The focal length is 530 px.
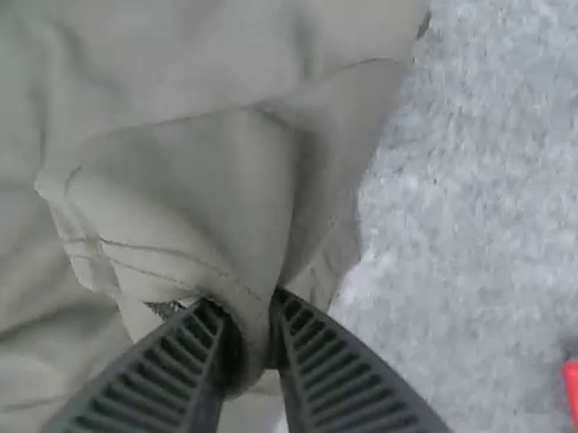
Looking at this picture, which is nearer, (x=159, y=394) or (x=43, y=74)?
(x=159, y=394)

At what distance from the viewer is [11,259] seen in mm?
224

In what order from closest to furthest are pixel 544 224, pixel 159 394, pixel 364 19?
pixel 159 394 < pixel 364 19 < pixel 544 224

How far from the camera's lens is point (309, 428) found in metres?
0.088

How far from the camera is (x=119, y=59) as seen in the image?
0.214 meters

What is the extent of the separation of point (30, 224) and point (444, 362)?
0.645 ft

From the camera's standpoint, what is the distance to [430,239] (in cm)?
24.7

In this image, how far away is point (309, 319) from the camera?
122 millimetres

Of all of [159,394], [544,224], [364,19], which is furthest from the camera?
[544,224]

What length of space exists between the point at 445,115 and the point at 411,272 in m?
0.073

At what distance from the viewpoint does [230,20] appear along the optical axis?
212 millimetres

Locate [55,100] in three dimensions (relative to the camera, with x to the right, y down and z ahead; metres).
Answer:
(-0.092, -0.046, 0.213)

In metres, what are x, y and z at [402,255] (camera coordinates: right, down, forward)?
(0.053, 0.018, 0.248)

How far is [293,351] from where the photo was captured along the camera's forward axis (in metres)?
0.109

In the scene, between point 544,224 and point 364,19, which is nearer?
point 364,19

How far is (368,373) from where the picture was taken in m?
0.099

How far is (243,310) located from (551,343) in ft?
0.634

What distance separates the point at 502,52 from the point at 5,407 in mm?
269

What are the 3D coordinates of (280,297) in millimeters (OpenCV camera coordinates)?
(-2, 20, 132)

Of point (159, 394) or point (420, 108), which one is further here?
point (420, 108)

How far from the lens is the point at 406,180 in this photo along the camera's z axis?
24.3 cm

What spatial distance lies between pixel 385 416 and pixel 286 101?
14.6cm

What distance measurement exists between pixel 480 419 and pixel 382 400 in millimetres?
200
